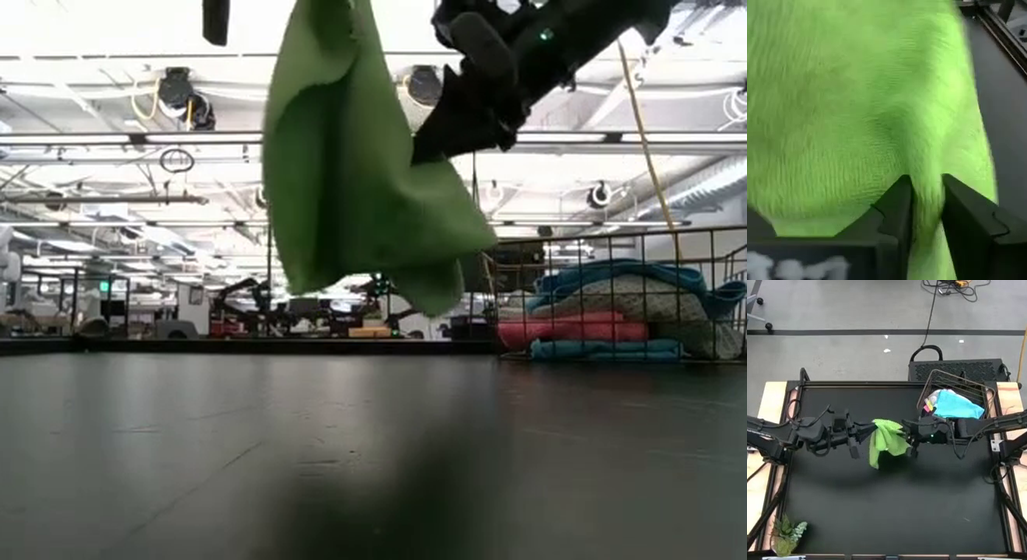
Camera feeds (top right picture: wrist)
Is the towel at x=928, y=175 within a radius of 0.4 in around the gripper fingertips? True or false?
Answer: false
